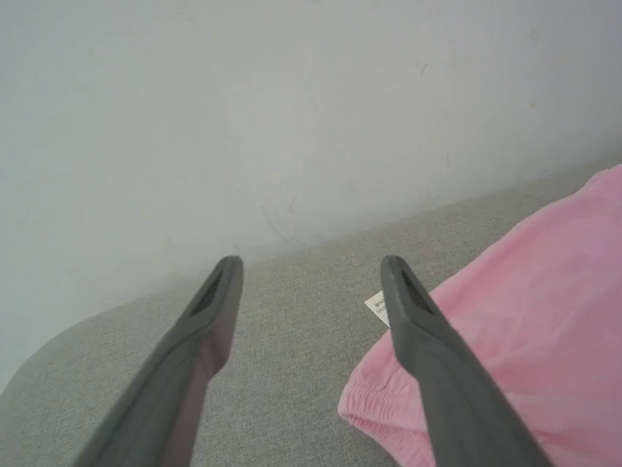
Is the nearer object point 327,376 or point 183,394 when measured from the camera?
point 183,394

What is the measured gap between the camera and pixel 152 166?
38.0 centimetres

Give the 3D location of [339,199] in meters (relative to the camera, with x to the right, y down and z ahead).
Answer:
(0.035, -0.042, 0.445)

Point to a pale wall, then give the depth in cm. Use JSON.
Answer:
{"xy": [154, 109], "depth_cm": 34.7}

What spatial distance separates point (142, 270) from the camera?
45.5cm

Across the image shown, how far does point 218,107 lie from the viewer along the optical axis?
35.5 centimetres

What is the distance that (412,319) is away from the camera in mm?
77

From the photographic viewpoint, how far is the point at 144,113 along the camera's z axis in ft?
1.141

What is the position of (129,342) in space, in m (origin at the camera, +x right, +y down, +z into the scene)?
(-0.171, 0.102, 0.343)

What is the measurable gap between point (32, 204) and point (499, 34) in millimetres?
539

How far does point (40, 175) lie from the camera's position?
36.7 cm

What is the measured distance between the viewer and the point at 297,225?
457 millimetres

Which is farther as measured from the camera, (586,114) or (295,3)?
(586,114)

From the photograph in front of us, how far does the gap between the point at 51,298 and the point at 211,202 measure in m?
0.250

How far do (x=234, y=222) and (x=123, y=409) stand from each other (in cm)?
38.1

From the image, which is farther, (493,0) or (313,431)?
(493,0)

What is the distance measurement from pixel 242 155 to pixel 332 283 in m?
0.174

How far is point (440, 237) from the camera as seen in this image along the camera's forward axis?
33.0 cm
